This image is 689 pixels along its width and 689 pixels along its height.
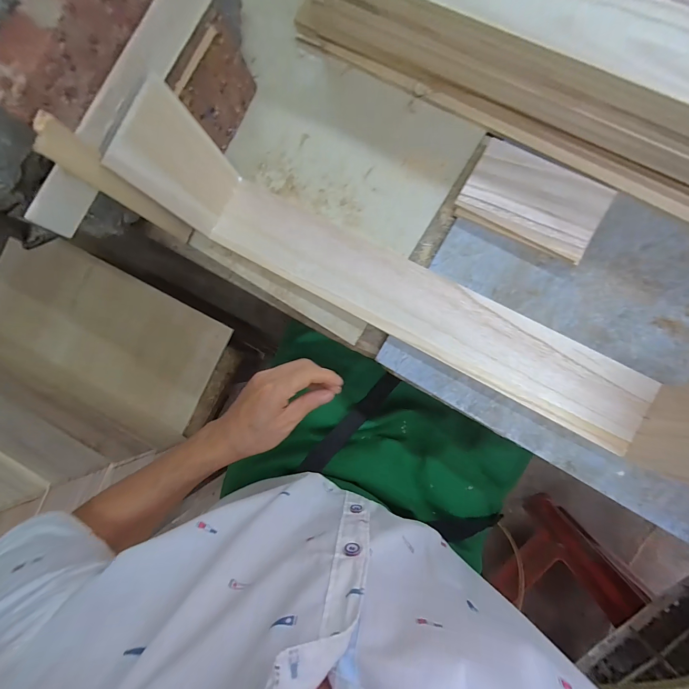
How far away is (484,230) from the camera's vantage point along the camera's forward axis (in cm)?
38.5

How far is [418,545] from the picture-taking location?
0.990 feet

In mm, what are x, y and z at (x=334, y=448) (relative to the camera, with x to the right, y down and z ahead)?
(-13, 139, 428)

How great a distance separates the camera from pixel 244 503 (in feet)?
0.97

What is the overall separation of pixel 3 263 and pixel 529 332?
3.655 feet

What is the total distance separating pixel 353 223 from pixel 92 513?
1.336 ft

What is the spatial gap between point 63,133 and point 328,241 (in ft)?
0.83

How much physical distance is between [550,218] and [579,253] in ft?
0.17

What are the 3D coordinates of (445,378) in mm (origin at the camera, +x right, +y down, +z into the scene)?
(119, 41, 379)

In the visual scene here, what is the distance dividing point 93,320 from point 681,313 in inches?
39.28

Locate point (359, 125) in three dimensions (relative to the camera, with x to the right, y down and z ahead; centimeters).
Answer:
(1.9, -28.0, 41.3)

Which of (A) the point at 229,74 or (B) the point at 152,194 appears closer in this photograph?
(B) the point at 152,194

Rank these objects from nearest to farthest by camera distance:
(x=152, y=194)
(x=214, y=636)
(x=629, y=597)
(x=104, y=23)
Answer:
1. (x=214, y=636)
2. (x=104, y=23)
3. (x=152, y=194)
4. (x=629, y=597)

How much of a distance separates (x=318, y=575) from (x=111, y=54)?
0.43 metres

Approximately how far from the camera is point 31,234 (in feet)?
1.20

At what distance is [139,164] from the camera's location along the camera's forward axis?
0.998 ft

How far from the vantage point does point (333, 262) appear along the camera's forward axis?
0.40 m

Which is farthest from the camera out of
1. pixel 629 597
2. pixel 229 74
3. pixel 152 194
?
pixel 629 597

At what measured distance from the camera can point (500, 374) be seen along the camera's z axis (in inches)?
14.17

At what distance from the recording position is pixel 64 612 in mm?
191

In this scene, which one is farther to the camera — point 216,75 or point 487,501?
point 487,501

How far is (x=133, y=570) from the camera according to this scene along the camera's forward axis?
21.4 cm

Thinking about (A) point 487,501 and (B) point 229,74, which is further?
(A) point 487,501
